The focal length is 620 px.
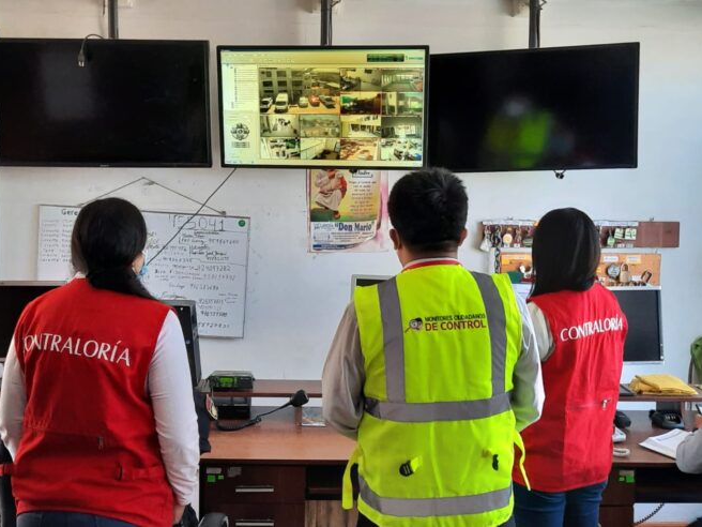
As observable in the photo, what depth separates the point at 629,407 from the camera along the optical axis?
3.30m

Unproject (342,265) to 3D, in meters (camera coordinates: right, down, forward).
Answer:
(-0.04, 0.01, 3.23)

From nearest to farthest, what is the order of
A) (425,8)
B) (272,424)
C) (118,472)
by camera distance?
(118,472), (272,424), (425,8)

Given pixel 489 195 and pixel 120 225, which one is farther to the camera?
pixel 489 195

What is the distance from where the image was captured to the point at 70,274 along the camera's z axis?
315cm

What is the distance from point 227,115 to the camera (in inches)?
116

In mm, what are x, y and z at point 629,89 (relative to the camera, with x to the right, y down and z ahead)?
(1208, -754, 2718)

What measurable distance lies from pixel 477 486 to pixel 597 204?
2.39m

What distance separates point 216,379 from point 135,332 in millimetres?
1370

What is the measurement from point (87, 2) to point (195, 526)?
2.65 m

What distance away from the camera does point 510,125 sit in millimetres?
2902

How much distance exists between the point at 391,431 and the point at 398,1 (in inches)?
99.8

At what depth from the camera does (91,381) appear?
1281 mm

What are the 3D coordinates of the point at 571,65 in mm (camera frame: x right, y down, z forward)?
(982, -878, 2779)

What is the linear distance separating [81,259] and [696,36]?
3298mm

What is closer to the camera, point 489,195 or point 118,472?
point 118,472

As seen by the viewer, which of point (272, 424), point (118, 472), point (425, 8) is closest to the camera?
point (118, 472)

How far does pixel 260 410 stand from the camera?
109 inches

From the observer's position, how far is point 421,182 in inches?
51.9

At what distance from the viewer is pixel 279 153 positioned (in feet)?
9.67

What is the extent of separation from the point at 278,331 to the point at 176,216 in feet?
2.62

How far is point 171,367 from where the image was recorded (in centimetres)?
134

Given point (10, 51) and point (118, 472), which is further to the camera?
point (10, 51)
